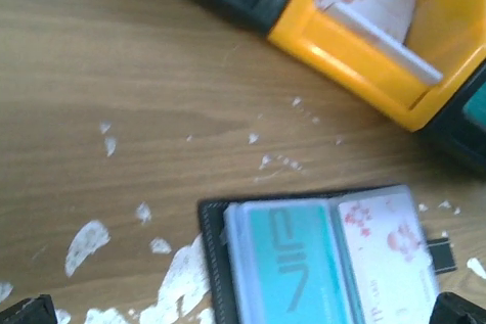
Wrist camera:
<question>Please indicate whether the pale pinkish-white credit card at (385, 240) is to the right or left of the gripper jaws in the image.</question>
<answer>right</answer>
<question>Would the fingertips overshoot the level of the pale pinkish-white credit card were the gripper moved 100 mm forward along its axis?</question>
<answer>nope</answer>
